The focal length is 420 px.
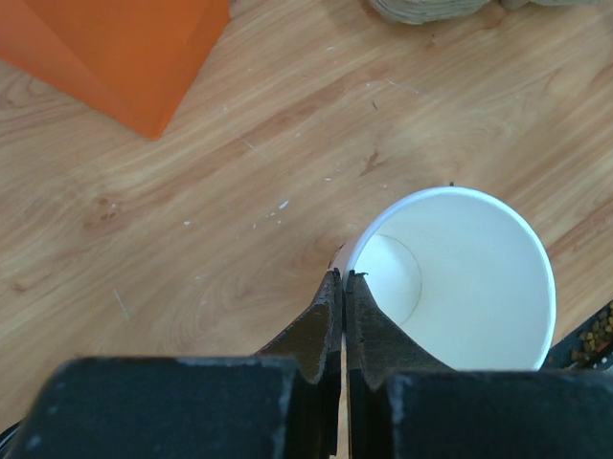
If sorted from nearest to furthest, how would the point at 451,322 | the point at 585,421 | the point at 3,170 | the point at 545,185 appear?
the point at 585,421
the point at 451,322
the point at 3,170
the point at 545,185

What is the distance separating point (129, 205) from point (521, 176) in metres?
0.302

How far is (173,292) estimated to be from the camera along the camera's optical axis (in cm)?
30.1

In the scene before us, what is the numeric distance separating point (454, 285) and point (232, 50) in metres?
0.240

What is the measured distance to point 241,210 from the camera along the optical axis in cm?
30.9

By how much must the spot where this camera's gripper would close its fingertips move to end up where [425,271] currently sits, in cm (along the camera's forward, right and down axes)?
(6.3, 4.8, 0.3)

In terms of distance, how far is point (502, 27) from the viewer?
33.4 cm

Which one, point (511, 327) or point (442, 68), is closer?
point (511, 327)

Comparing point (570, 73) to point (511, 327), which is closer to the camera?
point (511, 327)

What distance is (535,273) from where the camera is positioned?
15.6 centimetres

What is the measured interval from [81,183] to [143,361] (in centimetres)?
30.8

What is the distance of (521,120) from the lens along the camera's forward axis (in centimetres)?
32.7

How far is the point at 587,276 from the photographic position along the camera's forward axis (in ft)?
1.049

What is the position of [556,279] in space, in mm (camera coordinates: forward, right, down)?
(318, 205, 41)

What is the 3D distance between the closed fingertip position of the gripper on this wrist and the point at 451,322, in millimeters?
77

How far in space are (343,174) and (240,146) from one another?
7.9 cm

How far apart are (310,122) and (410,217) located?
0.161 meters

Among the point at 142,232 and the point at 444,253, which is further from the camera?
the point at 142,232

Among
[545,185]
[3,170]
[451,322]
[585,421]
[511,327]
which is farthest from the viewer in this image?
[545,185]

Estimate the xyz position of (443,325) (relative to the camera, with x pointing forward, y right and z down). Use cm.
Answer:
(19.7, 6.8, 4.7)

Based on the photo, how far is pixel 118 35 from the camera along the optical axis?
20.5cm

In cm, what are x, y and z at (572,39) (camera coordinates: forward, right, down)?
(33.7, 23.1, -16.6)

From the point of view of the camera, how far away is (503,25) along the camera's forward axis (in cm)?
33.4

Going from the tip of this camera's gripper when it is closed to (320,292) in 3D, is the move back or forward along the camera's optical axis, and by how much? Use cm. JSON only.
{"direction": "back", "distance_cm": 2.6}

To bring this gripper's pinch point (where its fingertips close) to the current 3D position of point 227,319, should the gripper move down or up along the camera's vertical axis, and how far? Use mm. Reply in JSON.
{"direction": "down", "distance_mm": 46}

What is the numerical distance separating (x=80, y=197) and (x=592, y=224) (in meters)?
0.397

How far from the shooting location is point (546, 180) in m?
0.324
